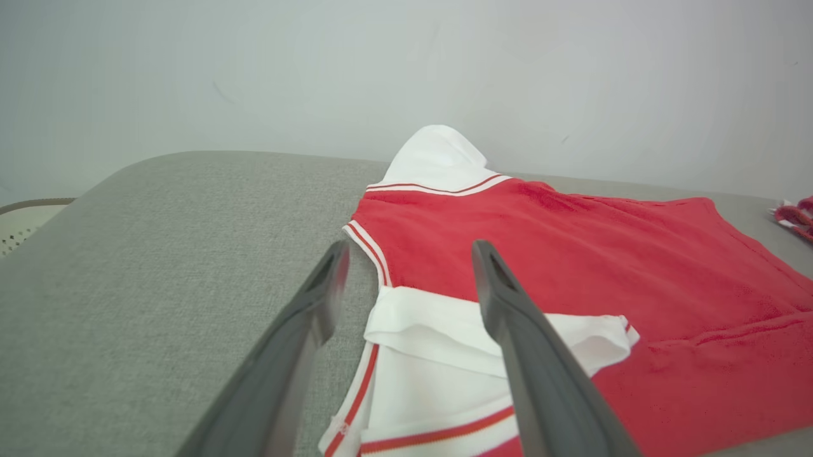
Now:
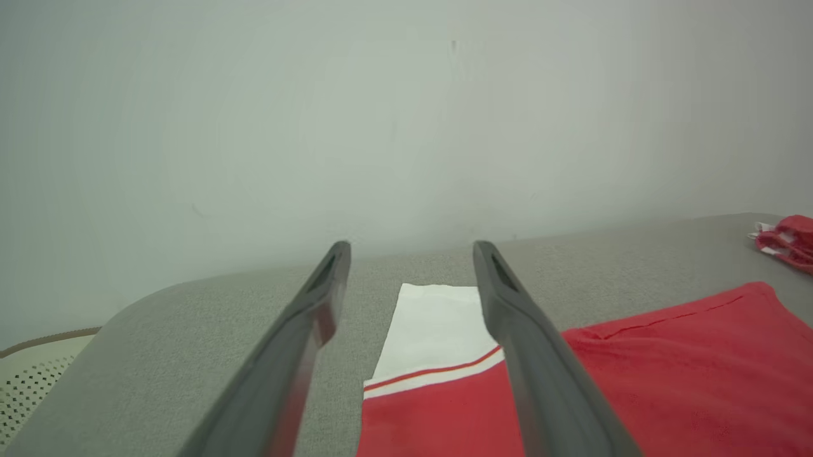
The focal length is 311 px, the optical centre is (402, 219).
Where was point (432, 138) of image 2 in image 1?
[464, 51]
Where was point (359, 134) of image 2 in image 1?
[390, 32]
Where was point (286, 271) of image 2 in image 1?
[299, 156]
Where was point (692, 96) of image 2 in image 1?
[736, 61]
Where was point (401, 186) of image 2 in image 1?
[424, 100]
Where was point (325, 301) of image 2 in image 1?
on the gripper
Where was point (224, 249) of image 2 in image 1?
[236, 137]
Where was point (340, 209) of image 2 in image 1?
[358, 114]
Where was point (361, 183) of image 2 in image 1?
[384, 88]
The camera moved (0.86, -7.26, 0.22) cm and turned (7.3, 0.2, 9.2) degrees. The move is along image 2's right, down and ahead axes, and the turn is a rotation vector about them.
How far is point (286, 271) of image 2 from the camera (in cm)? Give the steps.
Same point in image 1: (299, 156)
Lens distortion: small
Without the rotation = (299, 156) rotated by (-7.3, -0.2, -9.2) degrees = (294, 213)
Parallax in y = 213 - 271 = -58 px
Pixels from centre = 213 - 219 = -6 px
Depth = (focal length * move down - pixels from centre * move ahead) / parallax = (311 * (-7.26) - (-6) * 0.22) / (-58) = (-2257.86 - (-1.32)) / (-58) = -2256.54 / (-58) = 38.9 cm
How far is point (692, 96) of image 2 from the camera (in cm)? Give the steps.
Same point in image 1: (736, 61)
Lens distortion: too large to triangulate
Depth ≈ 50.4 cm
